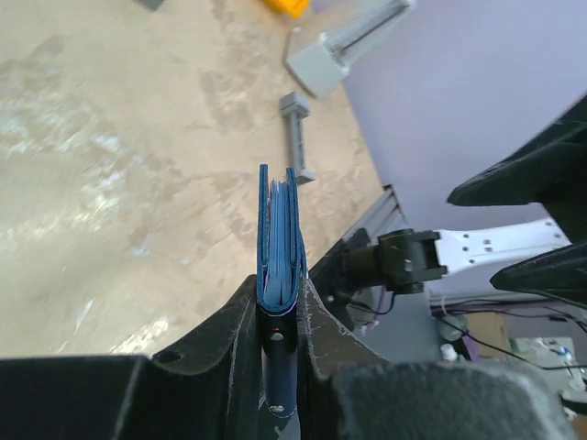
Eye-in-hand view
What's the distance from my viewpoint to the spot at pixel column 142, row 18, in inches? 15in
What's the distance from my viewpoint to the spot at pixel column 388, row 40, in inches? 27in
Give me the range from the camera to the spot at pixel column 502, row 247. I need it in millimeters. 467mm
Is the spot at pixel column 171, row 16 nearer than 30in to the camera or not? yes
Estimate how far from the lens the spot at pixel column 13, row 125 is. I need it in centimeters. 27cm
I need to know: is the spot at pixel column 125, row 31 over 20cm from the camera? yes
